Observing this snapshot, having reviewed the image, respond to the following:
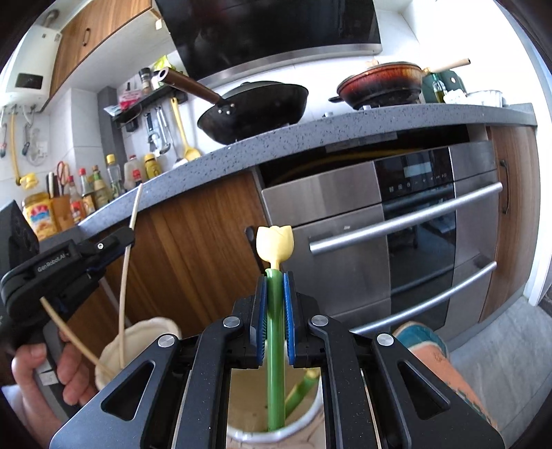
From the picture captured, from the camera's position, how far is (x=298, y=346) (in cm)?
6.9

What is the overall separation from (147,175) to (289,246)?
36.73 inches

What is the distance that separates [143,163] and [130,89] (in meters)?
0.48

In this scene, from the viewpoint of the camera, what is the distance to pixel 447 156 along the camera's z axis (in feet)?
1.02

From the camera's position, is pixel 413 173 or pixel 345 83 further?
pixel 345 83

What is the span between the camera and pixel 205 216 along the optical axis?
360 millimetres

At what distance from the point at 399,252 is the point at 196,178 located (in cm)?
39.6

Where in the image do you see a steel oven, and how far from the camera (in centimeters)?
(397, 225), 30.8 centimeters

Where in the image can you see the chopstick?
(135, 211)

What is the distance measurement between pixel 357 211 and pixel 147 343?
351 mm

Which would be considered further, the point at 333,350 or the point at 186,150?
the point at 186,150

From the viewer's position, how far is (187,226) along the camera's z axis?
0.37 m

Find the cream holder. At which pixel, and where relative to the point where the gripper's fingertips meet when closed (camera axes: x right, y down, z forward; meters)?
[152, 328], offset (-0.102, 0.045, 0.008)

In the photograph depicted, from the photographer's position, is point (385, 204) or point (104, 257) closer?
point (104, 257)

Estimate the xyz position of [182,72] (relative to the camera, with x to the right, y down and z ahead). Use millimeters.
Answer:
(-420, -696, 692)

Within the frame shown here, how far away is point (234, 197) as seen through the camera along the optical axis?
350 mm

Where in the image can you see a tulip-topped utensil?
(275, 242)

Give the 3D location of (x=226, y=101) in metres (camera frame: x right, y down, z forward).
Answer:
(-0.121, -0.304, 0.436)

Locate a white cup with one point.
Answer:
(311, 414)

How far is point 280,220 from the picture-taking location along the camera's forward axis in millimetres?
358

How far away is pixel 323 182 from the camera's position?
0.34m

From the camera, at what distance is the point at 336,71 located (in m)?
0.74
